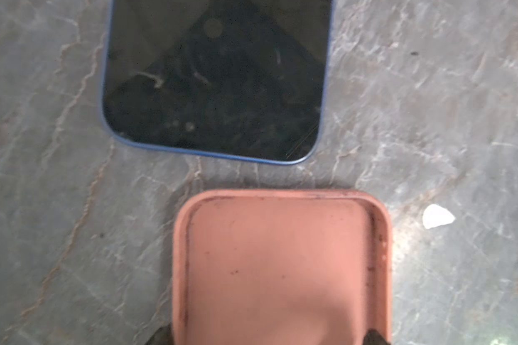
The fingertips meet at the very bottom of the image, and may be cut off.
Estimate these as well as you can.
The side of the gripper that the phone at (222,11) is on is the left.
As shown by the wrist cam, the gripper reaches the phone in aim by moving up.
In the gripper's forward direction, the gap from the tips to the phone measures 2 inches.
